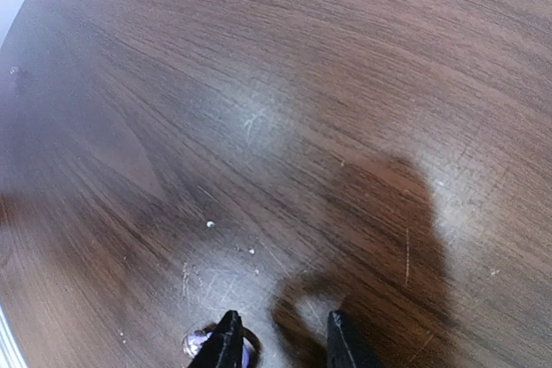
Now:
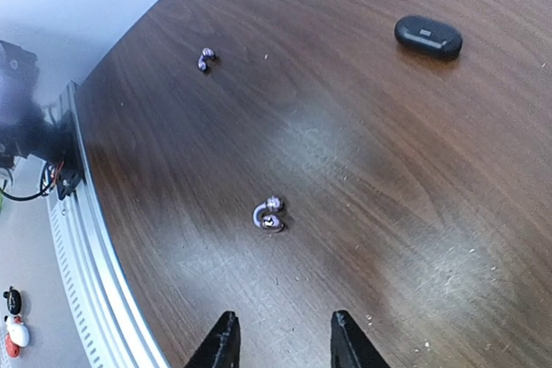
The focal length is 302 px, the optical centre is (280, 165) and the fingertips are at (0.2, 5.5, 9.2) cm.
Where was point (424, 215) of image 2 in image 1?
[144, 181]
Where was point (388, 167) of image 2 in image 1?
[109, 128]
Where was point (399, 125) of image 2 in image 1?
[122, 69]
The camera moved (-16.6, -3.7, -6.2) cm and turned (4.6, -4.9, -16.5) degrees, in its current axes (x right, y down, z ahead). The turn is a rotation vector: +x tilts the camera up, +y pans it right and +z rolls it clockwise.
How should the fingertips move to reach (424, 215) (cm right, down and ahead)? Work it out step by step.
Match in image 1: (144, 181)
Lens distortion: too large to triangulate
Depth by eye: about 20.7 cm
Right of the camera: about 10.8 cm
Down from the camera: about 3.8 cm
Offset = (right, down, depth) - fingertips = (10.8, 3.8, 20.7) - (0.2, 5.5, 9.2) = (10.6, -1.7, 11.5) cm
Is that point where the fingertips would close? no
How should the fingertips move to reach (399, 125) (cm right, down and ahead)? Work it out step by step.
Match in image 1: (122, 69)
Lens distortion: too large to triangulate
Depth by eye: about 24.0 cm
Right of the camera: about 10.1 cm
Down from the camera: about -3.3 cm
Offset = (right, down, depth) - fingertips = (10.1, -3.3, 24.0) - (0.2, 5.5, 9.2) = (9.9, -8.8, 14.8) cm
Is that point where the fingertips would close? no
